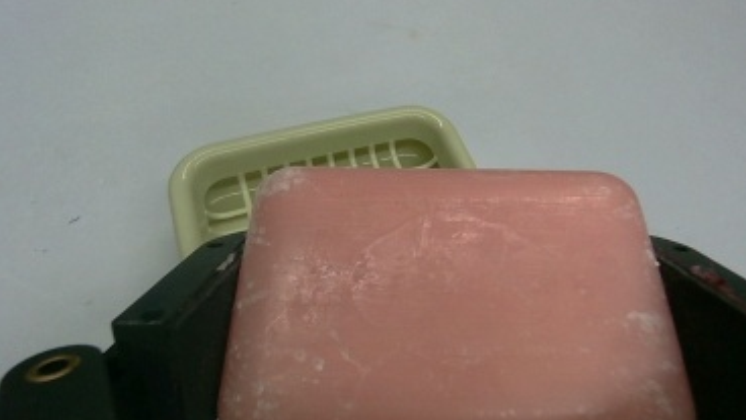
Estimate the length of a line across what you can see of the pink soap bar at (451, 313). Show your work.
Physical size ~ 7.2 cm
Endpoints: (235, 311), (670, 316)
Size in pixels = sqrt((670 - 235)**2 + (316 - 311)**2) = 435 px
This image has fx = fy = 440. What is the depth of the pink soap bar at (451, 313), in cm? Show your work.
Distance from the camera = focal length * physical size / size in pixels = 440 * 7.2 / 435 = 7.3 cm
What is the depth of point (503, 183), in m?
0.081
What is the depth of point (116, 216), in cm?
19.2
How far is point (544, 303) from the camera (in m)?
0.071
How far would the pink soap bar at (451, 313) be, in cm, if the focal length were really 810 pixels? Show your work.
Distance from the camera = focal length * physical size / size in pixels = 810 * 7.2 / 435 = 13.4 cm
